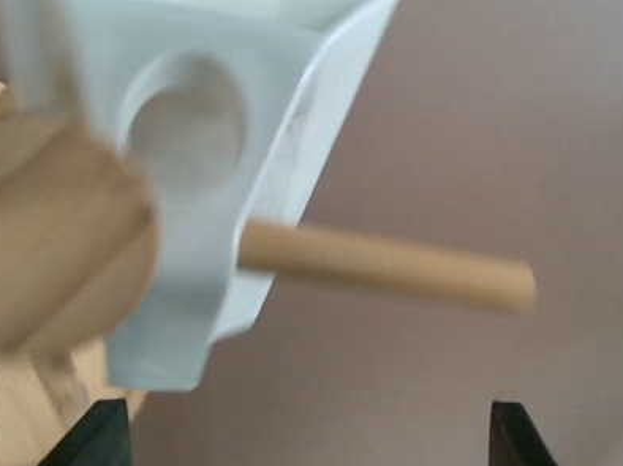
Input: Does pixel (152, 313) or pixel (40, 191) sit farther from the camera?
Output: pixel (152, 313)
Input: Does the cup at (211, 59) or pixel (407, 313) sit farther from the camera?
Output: pixel (407, 313)
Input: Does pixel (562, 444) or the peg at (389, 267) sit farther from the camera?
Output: pixel (562, 444)
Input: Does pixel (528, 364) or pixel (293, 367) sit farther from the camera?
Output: pixel (528, 364)
